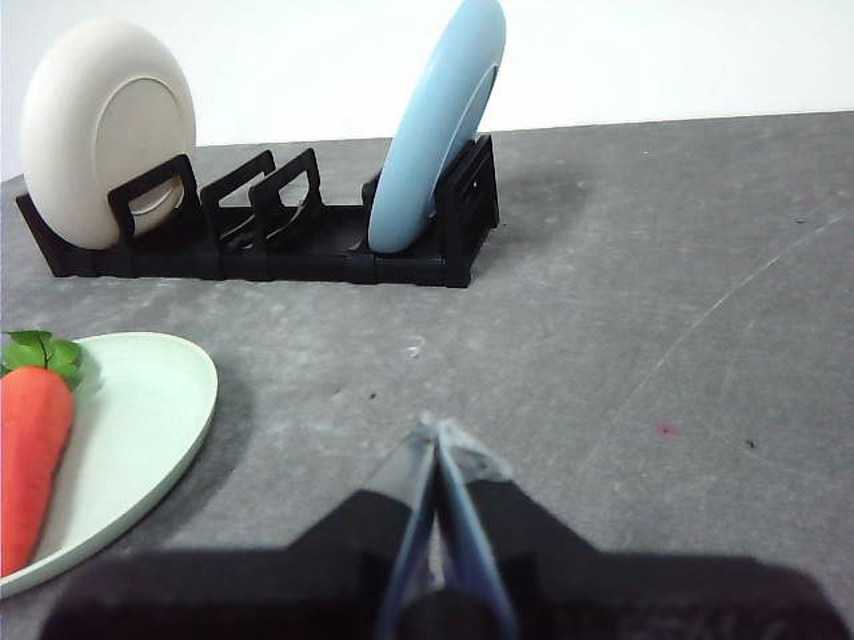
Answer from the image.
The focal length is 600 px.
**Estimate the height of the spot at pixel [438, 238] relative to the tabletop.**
3.2 centimetres

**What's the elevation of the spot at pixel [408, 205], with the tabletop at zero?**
7.1 centimetres

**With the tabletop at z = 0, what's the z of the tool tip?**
12.5 centimetres

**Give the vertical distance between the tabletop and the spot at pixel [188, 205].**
3.3 centimetres

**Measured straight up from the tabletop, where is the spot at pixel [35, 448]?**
2.8 centimetres

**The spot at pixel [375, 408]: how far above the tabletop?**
0.0 centimetres

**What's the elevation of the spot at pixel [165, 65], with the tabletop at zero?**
15.6 centimetres

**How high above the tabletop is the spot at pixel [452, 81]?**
14.5 centimetres

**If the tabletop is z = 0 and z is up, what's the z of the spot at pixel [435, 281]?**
0.0 centimetres

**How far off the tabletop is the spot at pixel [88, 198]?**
8.1 centimetres

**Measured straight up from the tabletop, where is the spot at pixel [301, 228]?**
1.7 centimetres

